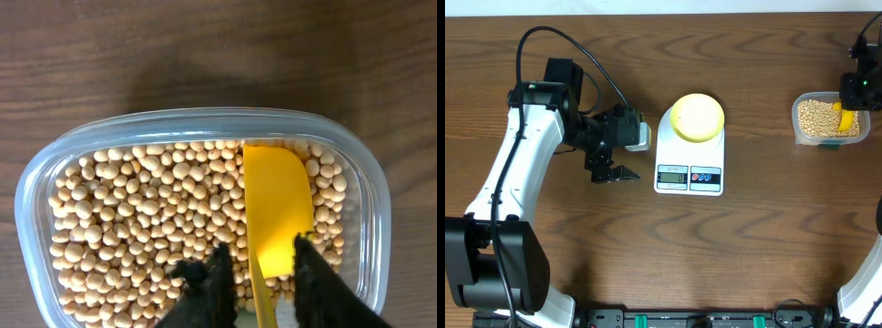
Project the fingertip-to-yellow scoop seen at (279, 200) vector onto the approach axis: how long is it? A rough figure will do. Use a full sentence.
Projected onto the approach axis, the distance from the fingertips to the yellow scoop seen at (279, 200) comes to 4 centimetres.
If the end effector should aim straight at the yellow scoop seen at (279, 200), what in-plane move is needed? A rough figure will do. Use a full sentence.
Along its own axes, the gripper should go toward the yellow scoop seen at (279, 200) by 1 centimetre to the right and 0 centimetres up.
